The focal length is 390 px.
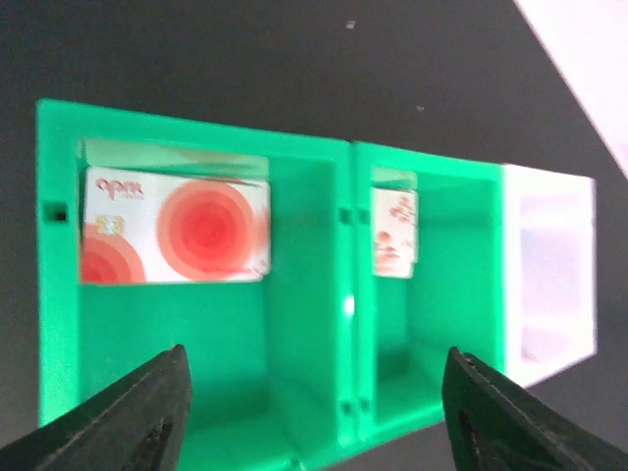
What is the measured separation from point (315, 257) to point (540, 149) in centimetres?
34.5

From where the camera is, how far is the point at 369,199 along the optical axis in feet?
0.60

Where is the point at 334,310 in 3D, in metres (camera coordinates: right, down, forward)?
(0.009, 0.034, 0.181)

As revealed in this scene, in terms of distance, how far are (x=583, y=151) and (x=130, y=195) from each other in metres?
0.51

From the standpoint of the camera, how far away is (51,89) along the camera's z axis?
0.18 meters

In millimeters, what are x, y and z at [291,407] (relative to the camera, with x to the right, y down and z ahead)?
(-13, 98, 222)

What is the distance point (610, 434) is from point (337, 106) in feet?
1.84

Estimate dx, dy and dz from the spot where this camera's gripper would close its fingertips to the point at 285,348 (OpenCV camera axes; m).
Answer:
(-0.018, 0.031, 0.130)

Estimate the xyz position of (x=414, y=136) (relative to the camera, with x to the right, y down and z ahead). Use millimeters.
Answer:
(81, -82, 311)

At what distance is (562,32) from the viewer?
0.40 m

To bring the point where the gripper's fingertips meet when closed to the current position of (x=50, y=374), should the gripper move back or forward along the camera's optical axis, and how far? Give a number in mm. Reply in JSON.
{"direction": "forward", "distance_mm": 25}

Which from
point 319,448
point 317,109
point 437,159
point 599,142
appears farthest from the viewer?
point 599,142

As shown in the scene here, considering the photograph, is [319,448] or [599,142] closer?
[319,448]

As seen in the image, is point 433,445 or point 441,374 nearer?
point 441,374

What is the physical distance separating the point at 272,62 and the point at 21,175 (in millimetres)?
154

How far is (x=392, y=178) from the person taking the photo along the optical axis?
0.23 metres

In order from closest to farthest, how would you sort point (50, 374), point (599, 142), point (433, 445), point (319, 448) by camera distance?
point (50, 374), point (319, 448), point (433, 445), point (599, 142)

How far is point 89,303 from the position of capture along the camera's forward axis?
0.19 metres

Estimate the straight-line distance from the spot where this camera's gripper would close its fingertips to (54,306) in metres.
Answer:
0.09

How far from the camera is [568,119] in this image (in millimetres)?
446

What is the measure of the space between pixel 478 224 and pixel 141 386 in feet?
0.76

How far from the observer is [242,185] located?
0.22 metres

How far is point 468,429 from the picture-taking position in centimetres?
8.1

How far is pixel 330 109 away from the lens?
0.27m

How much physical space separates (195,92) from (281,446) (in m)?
0.21

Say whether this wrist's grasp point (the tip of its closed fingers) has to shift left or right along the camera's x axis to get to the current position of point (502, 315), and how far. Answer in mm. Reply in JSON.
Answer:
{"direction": "right", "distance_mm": 120}

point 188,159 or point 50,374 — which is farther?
point 188,159
